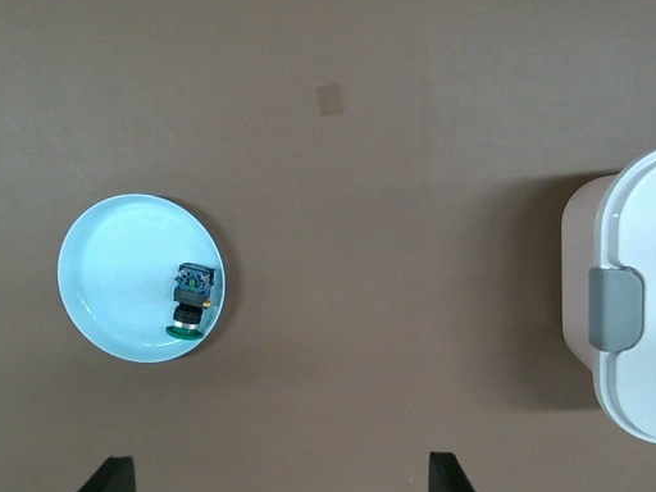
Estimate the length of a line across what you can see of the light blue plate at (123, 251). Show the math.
Physical size ≈ 18.4 cm
Edges: (141, 195), (141, 361)
Apparent size = 361 − 195 = 166 px
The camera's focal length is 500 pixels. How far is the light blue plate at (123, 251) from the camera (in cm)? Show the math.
Distance from the camera = focal length × physical size ÷ apparent size = 500 × 18.4 ÷ 166 = 55.4 cm
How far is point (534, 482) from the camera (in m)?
0.566
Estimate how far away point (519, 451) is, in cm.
56.1
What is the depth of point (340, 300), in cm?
54.3
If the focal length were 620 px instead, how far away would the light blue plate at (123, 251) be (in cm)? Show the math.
Distance from the camera = focal length × physical size ÷ apparent size = 620 × 18.4 ÷ 166 = 68.7 cm
